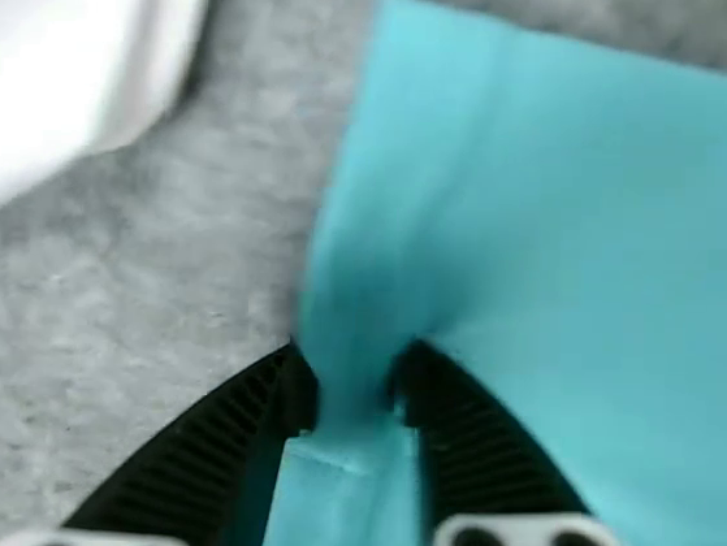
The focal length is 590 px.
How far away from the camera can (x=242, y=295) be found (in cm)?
10.6

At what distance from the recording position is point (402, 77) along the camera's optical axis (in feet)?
0.280

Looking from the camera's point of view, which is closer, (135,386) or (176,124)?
(176,124)

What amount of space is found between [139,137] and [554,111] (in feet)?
0.204

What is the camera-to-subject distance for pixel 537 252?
10.1 centimetres

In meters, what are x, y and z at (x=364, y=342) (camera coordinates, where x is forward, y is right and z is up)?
(0.110, 0.000, -0.013)

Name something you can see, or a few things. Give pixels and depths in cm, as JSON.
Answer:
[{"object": "teal shirt", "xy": [562, 220], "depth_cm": 9.7}, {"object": "crumpled white shirt", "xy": [52, 63], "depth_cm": 5.8}]

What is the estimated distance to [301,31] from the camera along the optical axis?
83 mm

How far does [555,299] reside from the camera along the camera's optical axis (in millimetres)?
106

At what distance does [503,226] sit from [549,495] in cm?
4.1

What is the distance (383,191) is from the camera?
94 mm

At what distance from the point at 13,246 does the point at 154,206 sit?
0.026 metres

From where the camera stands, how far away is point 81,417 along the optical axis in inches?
4.72

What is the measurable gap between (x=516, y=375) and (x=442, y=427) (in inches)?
0.92

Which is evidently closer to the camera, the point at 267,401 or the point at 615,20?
the point at 615,20

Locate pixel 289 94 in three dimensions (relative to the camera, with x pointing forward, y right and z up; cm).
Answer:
(8.7, -1.1, 2.7)

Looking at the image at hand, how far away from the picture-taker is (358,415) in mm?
120
